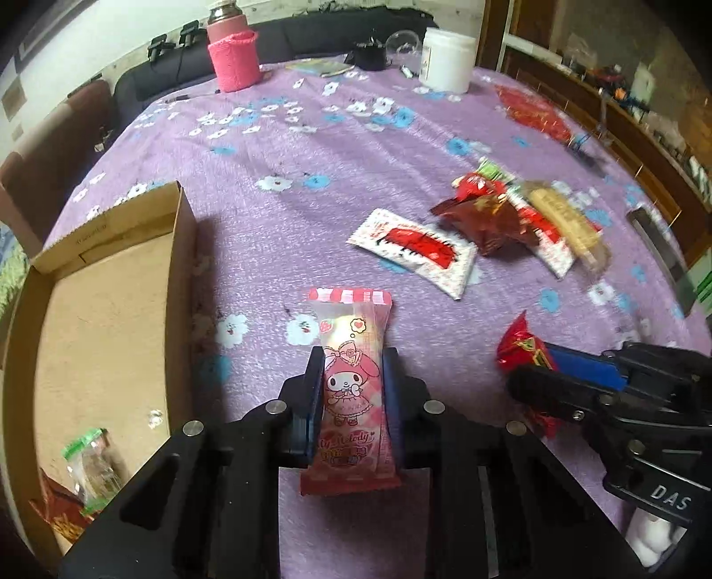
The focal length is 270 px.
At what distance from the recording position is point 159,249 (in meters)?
0.168

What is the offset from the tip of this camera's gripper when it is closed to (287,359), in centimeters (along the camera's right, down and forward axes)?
(-3.3, 0.0, 0.4)

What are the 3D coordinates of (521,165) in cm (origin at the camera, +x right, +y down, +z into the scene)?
(18.3, -13.7, 23.3)

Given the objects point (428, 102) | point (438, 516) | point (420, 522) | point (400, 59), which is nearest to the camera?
point (438, 516)

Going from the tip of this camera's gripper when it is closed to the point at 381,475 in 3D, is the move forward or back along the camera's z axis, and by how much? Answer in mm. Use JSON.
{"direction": "back", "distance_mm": 46}

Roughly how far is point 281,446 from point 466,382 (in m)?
0.100

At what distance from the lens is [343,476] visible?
0.275ft

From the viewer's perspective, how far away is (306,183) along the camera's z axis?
20.2 cm

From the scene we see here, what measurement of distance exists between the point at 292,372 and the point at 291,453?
2.67 inches

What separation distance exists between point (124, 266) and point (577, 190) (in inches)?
17.84

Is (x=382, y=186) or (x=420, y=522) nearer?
(x=420, y=522)

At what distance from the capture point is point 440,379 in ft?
0.425

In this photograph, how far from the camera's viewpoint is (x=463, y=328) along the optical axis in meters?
0.144

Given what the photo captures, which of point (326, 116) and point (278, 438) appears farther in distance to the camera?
point (326, 116)

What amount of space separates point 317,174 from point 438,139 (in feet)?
0.424

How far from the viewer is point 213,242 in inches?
6.81

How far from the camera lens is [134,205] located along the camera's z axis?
14.7cm

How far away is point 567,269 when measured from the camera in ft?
0.511

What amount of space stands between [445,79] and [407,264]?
37.3 centimetres

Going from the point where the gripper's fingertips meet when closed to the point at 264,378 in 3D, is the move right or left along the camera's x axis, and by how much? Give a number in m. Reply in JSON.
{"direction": "left", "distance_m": 0.044}

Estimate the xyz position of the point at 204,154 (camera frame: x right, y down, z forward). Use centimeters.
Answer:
(-15.5, -14.4, 23.2)

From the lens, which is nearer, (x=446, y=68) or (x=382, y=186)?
(x=382, y=186)

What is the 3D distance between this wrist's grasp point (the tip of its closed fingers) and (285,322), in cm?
4.2

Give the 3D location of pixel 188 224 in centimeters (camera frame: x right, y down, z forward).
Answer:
(-10.9, -4.4, 15.6)

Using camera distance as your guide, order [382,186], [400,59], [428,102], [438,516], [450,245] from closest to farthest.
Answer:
[438,516], [450,245], [382,186], [428,102], [400,59]

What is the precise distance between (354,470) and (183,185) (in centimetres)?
25.9

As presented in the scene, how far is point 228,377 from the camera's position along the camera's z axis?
12.8cm
